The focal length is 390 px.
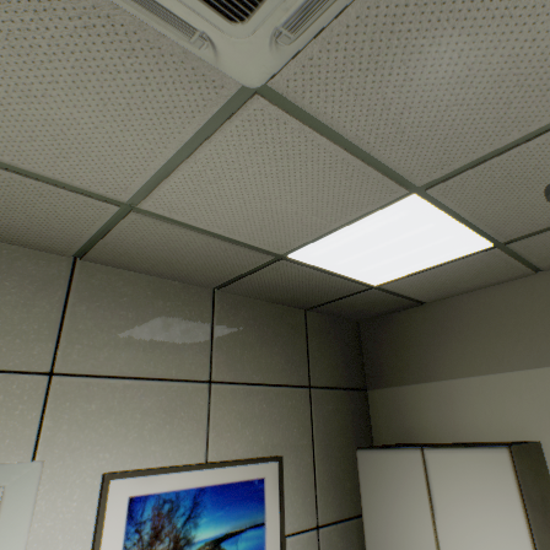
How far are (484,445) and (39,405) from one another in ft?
8.82

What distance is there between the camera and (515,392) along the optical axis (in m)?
2.97

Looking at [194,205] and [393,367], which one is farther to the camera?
[393,367]

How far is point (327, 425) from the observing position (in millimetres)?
3504

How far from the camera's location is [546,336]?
2863 millimetres

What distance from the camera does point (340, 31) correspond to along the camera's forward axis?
1063 mm

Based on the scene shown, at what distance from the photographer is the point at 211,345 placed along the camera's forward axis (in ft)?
9.78

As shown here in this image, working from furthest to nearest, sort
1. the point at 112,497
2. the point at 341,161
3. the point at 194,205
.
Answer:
1. the point at 112,497
2. the point at 194,205
3. the point at 341,161

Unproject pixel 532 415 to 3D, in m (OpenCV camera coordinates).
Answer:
(1.88, 1.01, 2.86)

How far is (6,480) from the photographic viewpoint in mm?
2043

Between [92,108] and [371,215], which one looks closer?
[92,108]

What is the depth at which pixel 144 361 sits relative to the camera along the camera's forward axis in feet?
8.62

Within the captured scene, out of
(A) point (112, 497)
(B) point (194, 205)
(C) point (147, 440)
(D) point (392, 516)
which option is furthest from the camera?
(D) point (392, 516)

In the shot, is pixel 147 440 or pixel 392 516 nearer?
pixel 147 440

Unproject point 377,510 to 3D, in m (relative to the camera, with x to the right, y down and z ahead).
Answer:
(0.77, 1.72, 3.03)

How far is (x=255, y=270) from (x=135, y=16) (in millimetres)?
1907

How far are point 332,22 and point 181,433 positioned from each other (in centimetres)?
247

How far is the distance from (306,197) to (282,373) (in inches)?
74.1

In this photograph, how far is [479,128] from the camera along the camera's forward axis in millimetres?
1441

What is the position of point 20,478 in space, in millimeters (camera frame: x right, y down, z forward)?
(-1223, 968, 2077)

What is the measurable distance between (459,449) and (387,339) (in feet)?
4.54

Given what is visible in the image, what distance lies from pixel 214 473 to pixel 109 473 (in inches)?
26.8

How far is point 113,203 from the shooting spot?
1.94 metres
